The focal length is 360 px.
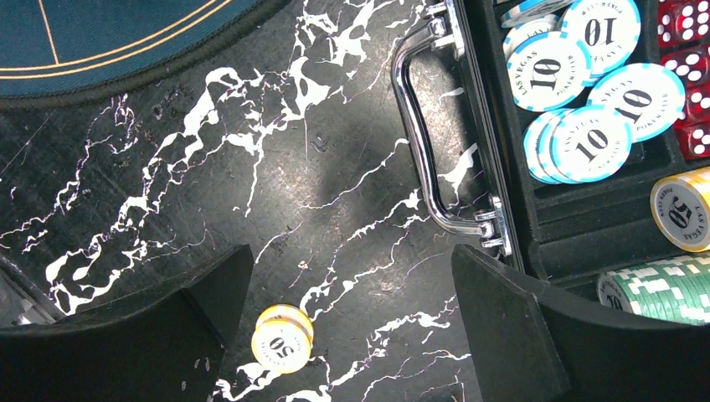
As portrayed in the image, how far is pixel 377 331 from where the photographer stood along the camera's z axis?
0.801 feet

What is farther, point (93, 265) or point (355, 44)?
point (93, 265)

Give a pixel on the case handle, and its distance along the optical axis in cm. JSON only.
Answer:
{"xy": [417, 129], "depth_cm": 20.5}

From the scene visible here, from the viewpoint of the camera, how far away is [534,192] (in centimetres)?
20.1

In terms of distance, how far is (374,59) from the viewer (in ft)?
0.679

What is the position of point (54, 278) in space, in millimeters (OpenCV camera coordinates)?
(-216, 53, 257)

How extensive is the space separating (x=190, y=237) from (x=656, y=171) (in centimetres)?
27.3

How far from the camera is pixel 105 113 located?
0.746 feet

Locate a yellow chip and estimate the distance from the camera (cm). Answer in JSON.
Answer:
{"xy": [682, 208], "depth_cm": 18.2}

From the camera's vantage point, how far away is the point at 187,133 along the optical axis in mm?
225

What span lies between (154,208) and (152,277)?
0.050 meters

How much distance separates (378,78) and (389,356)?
7.12 inches

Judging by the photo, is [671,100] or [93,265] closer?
[671,100]

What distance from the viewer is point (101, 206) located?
0.241 metres

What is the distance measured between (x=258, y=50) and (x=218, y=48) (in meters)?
0.023

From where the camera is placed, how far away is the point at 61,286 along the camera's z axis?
258 millimetres

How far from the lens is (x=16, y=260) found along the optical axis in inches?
10.09

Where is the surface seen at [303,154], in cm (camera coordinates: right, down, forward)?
(-3.2, -3.1, 22.2)

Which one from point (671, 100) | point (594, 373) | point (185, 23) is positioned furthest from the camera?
point (185, 23)
